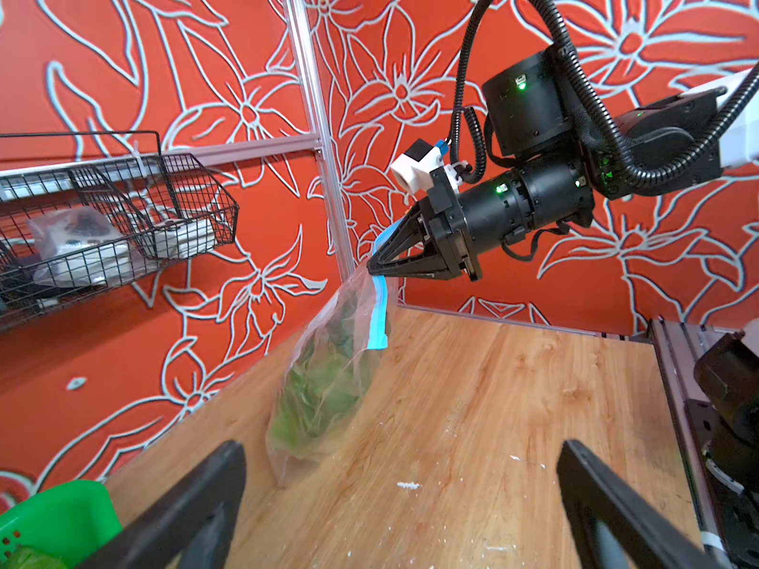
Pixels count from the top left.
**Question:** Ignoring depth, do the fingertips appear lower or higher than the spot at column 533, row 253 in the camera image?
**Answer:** lower

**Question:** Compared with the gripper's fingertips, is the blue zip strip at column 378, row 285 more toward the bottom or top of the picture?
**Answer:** top

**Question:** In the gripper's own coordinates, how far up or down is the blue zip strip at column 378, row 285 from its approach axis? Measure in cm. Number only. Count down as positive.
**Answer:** 3.9

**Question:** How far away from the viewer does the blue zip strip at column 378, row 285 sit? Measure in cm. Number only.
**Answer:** 26.6

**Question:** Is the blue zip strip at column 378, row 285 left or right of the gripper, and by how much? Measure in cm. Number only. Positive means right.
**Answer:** -2.2

